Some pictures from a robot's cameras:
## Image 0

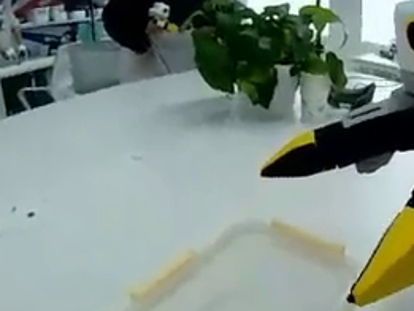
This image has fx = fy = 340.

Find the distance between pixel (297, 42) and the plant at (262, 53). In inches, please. 3.7
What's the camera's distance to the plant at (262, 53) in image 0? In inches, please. 26.1
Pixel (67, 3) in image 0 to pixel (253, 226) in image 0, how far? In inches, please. 168.7
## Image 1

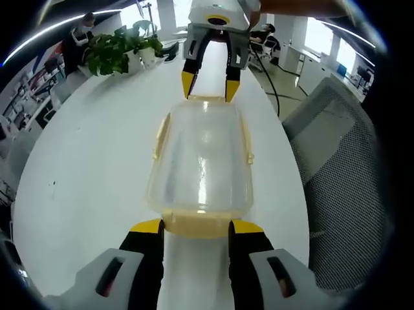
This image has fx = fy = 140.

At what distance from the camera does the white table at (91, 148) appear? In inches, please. 10.4
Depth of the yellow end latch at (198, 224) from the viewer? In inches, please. 4.5
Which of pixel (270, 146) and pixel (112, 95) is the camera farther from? pixel (112, 95)
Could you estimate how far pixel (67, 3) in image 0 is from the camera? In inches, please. 145.5
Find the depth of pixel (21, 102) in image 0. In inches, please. 101.6
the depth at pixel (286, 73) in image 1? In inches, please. 104.2
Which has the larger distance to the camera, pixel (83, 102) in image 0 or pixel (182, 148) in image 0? pixel (83, 102) in image 0
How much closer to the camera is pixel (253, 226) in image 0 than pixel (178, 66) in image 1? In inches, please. 5.2
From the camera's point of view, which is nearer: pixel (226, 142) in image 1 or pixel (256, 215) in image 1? pixel (256, 215) in image 1
